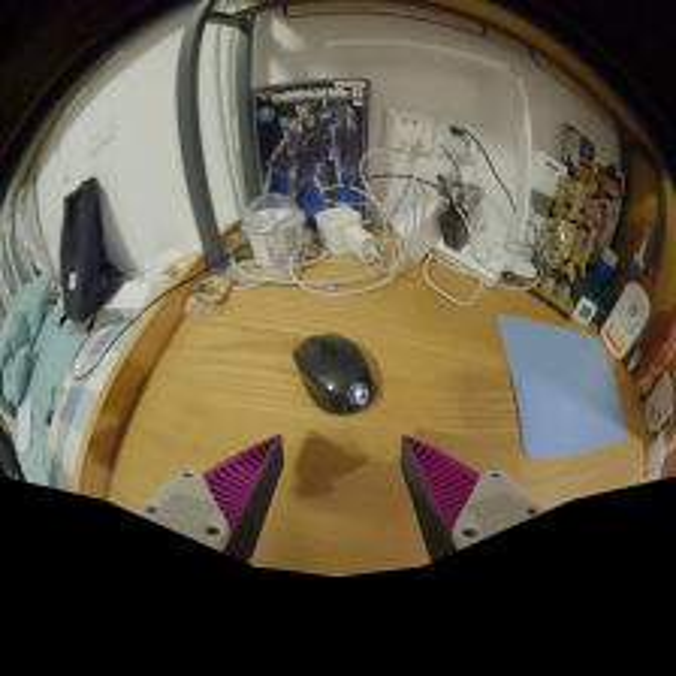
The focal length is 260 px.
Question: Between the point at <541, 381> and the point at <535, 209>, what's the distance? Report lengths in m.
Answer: About 0.393 m, straight-line.

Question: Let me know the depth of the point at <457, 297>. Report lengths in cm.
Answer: 35.6 cm.

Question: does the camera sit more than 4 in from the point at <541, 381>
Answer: Yes

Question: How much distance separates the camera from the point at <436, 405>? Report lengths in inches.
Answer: 9.7 in from the camera.

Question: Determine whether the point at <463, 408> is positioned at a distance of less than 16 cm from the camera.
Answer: No

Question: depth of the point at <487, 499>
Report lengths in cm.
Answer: Somewhere near 7.5 cm.

